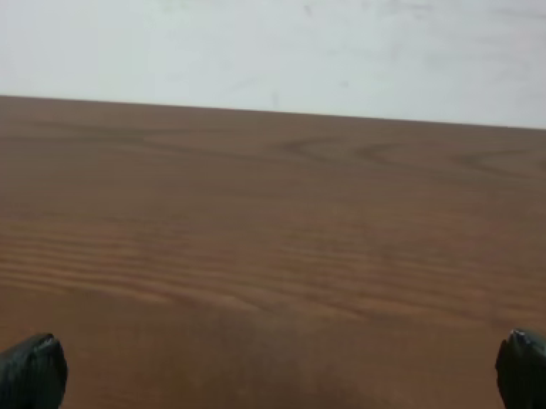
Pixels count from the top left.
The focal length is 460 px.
1. In this image, which is closer: the spot at pixel (252, 19) or the spot at pixel (391, 347)?
the spot at pixel (391, 347)
2. What's nearer the camera in this picture, the spot at pixel (401, 162) or the spot at pixel (138, 209)?
the spot at pixel (138, 209)
3. So how far away from us is the spot at pixel (428, 17) in this picture? No need to be exact.
roughly 0.53 m
4. Say whether the spot at pixel (239, 368) is located less than 0.1 m from the camera that shot this.
no
